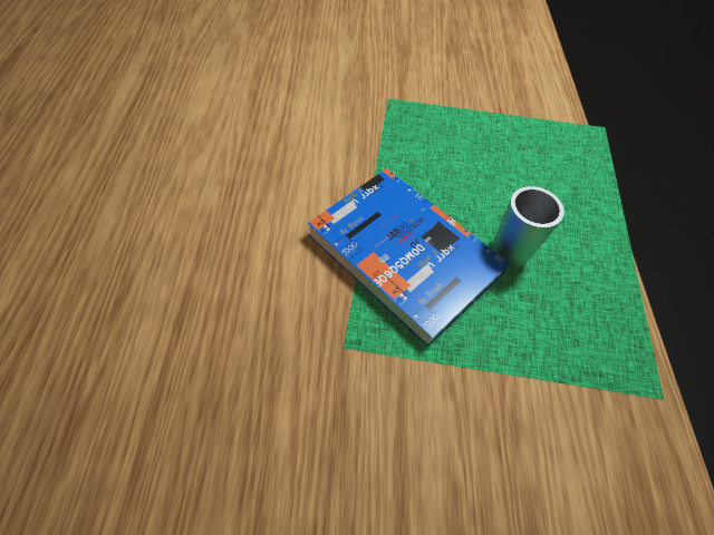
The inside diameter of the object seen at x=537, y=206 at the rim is 48 millimeters.
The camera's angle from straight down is 32 deg.
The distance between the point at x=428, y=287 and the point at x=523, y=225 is 121 millimeters.
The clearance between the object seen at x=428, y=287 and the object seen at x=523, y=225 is 7 millimeters.
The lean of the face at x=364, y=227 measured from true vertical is 90 deg.
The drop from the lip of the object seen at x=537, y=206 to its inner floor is 87 millimeters.
